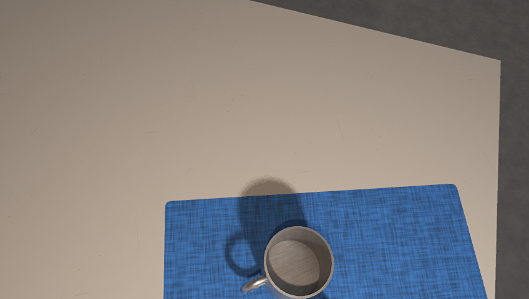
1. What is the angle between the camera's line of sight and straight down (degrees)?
23°
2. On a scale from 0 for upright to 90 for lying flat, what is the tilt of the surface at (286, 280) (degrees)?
90°
